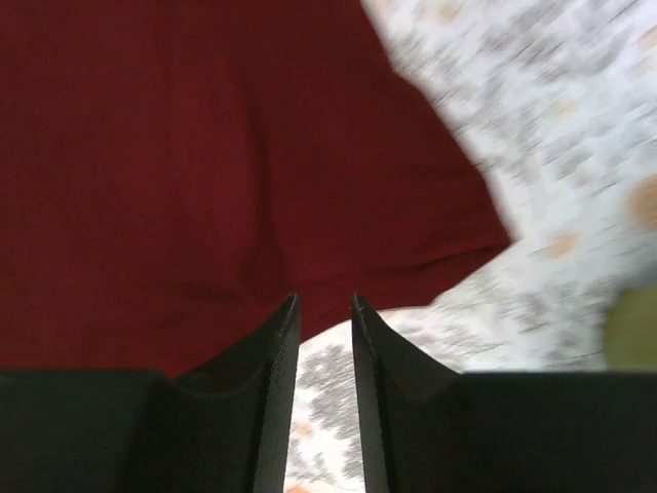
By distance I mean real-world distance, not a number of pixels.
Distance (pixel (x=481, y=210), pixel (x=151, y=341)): 0.272 m
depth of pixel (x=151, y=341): 0.322 m
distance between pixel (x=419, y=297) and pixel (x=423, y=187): 0.080 m
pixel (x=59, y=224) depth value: 0.304 m
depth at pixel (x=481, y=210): 0.282 m
